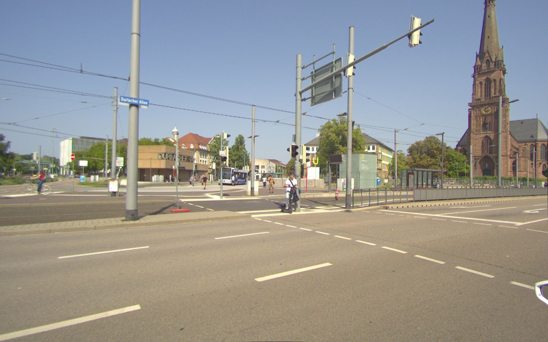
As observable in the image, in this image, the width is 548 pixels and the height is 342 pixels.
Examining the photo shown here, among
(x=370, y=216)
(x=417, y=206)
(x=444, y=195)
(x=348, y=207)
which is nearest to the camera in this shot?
(x=370, y=216)

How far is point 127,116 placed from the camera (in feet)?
29.6

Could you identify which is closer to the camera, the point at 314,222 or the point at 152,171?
the point at 314,222

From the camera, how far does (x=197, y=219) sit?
9351 millimetres

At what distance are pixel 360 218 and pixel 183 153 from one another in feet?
208

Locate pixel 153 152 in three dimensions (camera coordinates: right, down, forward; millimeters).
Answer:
(-26005, -4295, 59628)

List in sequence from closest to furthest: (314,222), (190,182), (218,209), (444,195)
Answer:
(314,222) → (218,209) → (444,195) → (190,182)

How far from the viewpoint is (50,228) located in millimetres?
7476

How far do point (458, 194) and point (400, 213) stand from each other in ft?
43.0

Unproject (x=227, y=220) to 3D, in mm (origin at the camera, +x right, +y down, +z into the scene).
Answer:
(-1617, 1502, 9255)

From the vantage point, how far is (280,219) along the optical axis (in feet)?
31.5

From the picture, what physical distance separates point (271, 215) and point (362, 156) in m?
23.6

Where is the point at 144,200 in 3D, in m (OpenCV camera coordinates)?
(-7.82, 1.59, 16.72)

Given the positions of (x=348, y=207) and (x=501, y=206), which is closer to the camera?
(x=348, y=207)

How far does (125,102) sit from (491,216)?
13.6m

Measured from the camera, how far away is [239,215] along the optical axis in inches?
412

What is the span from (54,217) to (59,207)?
3.75m

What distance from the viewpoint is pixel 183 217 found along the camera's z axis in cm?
932

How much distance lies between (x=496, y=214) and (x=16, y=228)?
16.0 m

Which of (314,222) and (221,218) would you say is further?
(221,218)

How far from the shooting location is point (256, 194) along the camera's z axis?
22.9m

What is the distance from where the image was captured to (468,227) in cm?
796

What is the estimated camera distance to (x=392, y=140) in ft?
113
